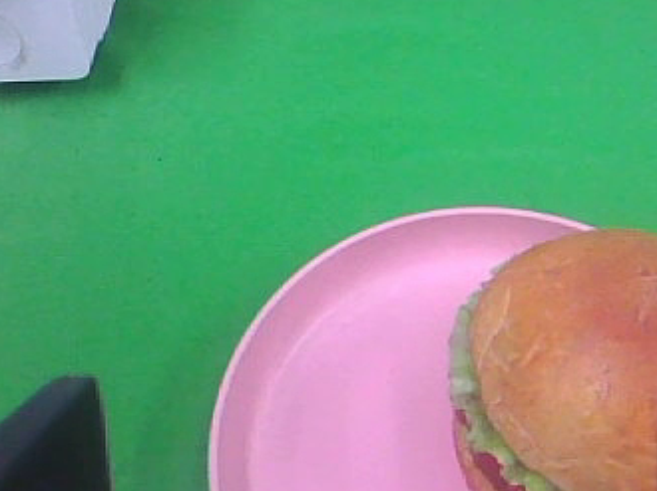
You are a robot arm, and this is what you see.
Prompt: Which is farther out, point (142,82) or the pink plate located at (333,488)?
Options: point (142,82) | the pink plate located at (333,488)
Response: point (142,82)

Prompt: distance camera point (138,257)
Options: 18.5 inches | 28.6 inches | 44.4 inches | 68.9 inches
Response: 18.5 inches

Prompt: Please tell me the depth of the burger located at (620,398) as seen from the camera.
Options: 24.6 inches | 5.8 inches | 11.9 inches | 2.8 inches
Response: 11.9 inches

Prompt: Range to point (640,18)?
Options: 12.0 inches | 21.9 inches | 6.6 inches
Response: 21.9 inches

Prompt: What's the z-distance of point (375,195) from the camera?
Options: 41.8 inches | 19.1 inches
Response: 19.1 inches

Prompt: Ranking point (279,80) and point (219,468) by distance from the camera, which comes out farther?
Options: point (219,468) | point (279,80)
Response: point (279,80)

Prompt: Is point (492,207) at less than 9.4 inches from the camera?
Options: Yes | No
Response: No

